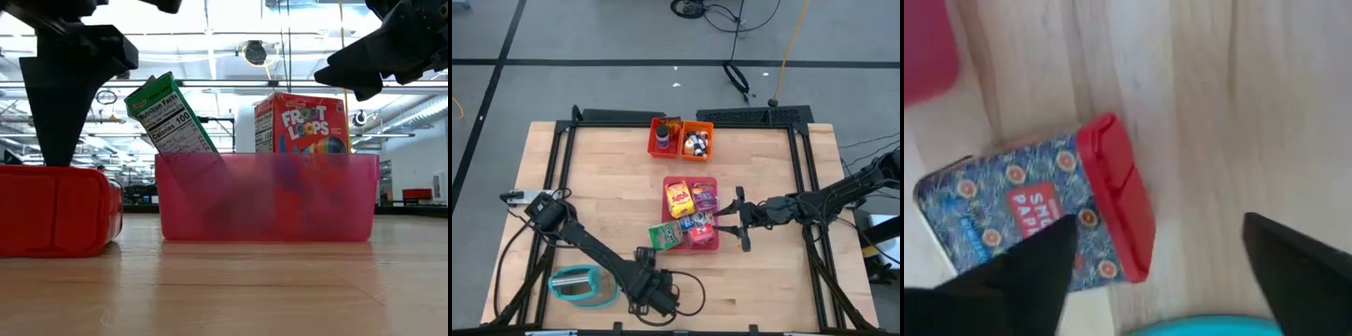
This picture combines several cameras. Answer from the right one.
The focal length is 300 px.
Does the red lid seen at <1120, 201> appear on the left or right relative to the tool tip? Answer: Left
